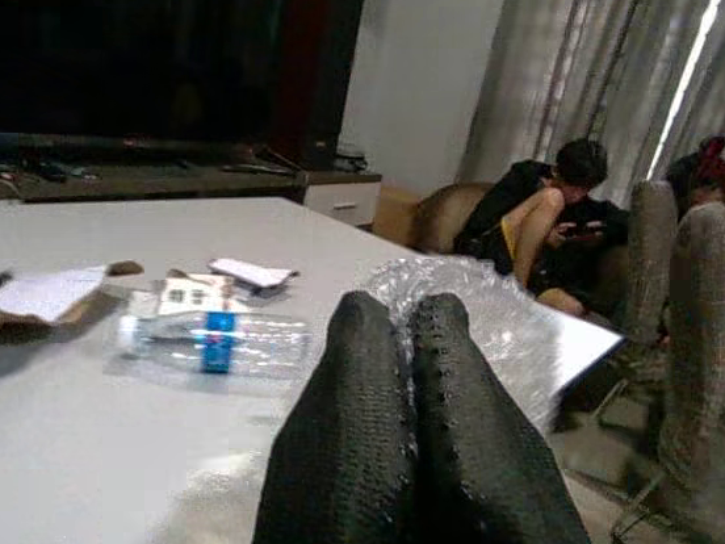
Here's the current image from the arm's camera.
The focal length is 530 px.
Query: Checking: how far is the bottle at (210, 340) from my camera right now?
Result: approximately 420 mm
Query: How far back from the lens is the point at (527, 301)?
Result: approximately 131 mm
Query: Let me know the depth of the point at (436, 373).
Result: approximately 72 mm
Query: Which has more distance from the camera: the point at (120, 473) or the point at (197, 212)?
Result: the point at (197, 212)
Query: Please report the distance between the lens and the point at (453, 339).
Result: approximately 81 mm
